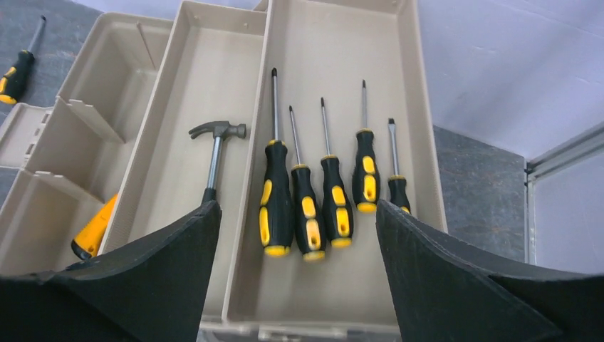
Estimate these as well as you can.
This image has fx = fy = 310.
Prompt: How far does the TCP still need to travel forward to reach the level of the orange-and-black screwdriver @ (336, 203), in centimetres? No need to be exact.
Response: 6 cm from the fingertips.

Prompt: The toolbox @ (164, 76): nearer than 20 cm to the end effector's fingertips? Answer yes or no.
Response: No.

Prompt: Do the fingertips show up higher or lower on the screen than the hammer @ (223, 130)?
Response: The fingertips are lower in the picture.

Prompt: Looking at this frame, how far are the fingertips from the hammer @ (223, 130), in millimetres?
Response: Around 234 mm, I'd say.

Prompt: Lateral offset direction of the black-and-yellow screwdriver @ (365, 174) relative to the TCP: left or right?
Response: My answer: right.

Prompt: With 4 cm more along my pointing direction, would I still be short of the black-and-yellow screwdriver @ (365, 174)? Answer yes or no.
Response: Yes.

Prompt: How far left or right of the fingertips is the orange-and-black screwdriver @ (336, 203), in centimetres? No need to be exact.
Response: Approximately 3 cm to the right.

